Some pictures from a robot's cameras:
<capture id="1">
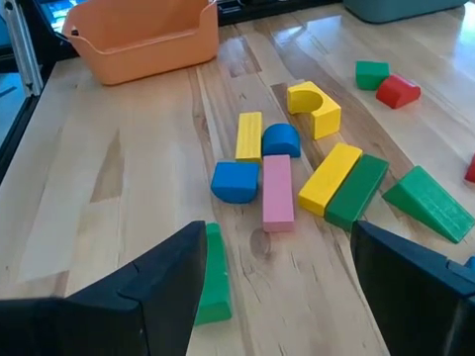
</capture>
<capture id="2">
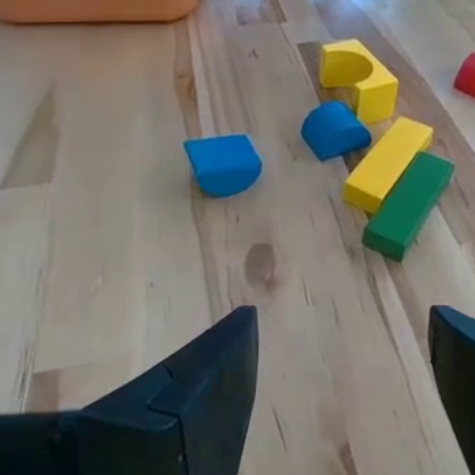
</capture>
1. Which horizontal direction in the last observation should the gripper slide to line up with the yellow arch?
right
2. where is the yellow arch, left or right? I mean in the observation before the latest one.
right
